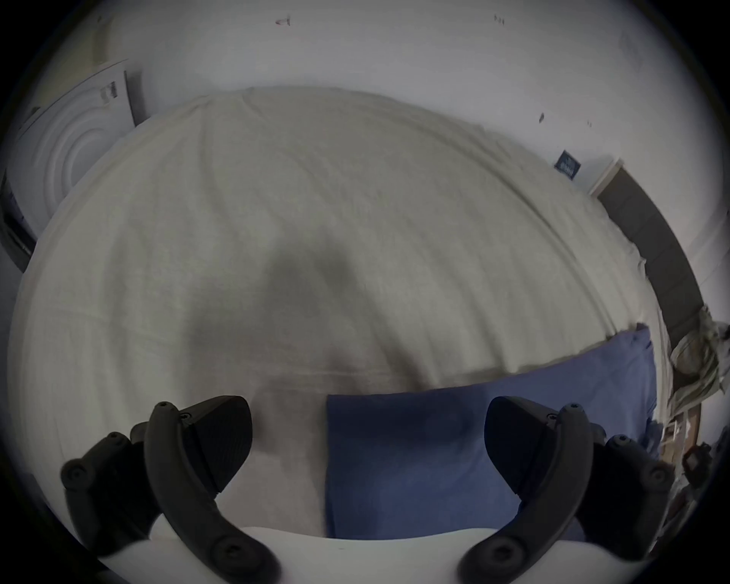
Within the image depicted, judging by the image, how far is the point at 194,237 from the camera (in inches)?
4.68

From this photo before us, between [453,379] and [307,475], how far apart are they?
0.292 feet

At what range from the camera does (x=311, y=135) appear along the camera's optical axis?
0.212 metres

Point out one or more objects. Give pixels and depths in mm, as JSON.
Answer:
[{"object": "bare bed sheet", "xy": [276, 237], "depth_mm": 130}]

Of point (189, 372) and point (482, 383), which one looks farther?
point (482, 383)

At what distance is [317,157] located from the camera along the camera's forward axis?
0.608ft

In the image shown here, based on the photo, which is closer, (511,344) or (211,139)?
(511,344)

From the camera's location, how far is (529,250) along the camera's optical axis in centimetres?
17.9

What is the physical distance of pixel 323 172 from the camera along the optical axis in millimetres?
172

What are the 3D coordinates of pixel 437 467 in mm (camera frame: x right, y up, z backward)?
(36, -88, -82)

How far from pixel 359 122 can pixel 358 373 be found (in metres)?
0.333

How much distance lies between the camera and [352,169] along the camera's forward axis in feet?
0.597

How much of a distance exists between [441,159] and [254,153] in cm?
22.3

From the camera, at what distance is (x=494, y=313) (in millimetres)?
133

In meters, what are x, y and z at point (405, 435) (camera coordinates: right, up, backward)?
(0.019, -0.069, -0.089)

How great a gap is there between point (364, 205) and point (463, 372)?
0.135m

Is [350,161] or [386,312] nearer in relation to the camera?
[386,312]

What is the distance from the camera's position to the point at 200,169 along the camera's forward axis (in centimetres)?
15.6
